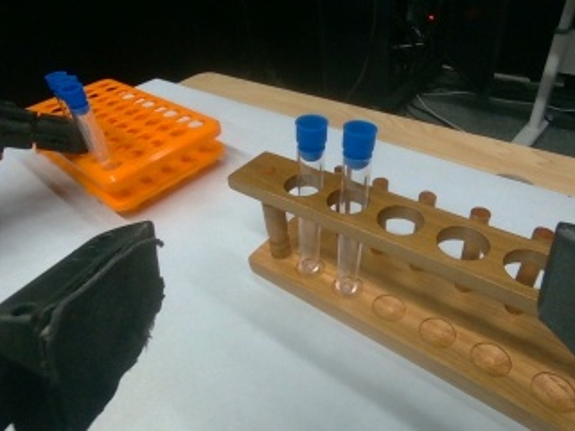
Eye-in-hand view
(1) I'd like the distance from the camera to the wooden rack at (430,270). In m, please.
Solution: About 0.170 meters.
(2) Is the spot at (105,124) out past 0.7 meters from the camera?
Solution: No.
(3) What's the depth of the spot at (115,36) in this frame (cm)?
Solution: About 122.3 centimeters.
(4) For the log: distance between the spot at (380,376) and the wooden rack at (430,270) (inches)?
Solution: About 3.2 inches.
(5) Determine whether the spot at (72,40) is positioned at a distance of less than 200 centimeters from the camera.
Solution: Yes.
